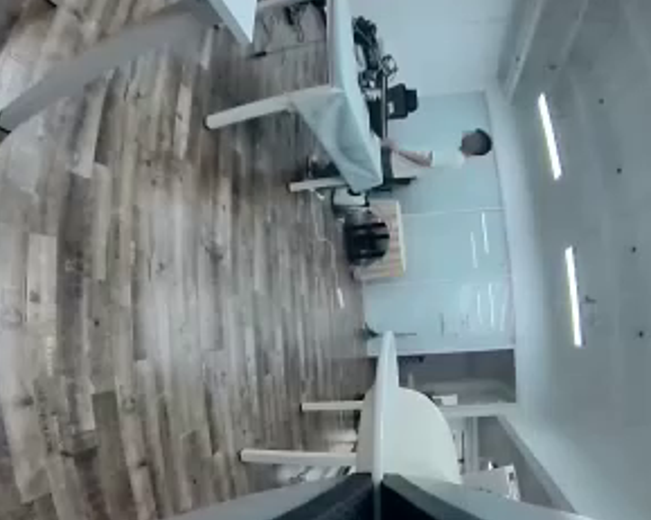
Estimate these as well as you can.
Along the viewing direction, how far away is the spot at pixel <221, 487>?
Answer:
1.39 m
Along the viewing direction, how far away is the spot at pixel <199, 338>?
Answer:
1.51 m
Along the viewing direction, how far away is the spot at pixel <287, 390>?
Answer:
2.28 m
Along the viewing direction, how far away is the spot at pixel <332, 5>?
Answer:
1.58 m
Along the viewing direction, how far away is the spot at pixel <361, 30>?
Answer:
1.90 m
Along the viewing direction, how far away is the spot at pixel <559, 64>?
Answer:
3.41 m
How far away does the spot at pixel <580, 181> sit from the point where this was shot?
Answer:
4.17 m
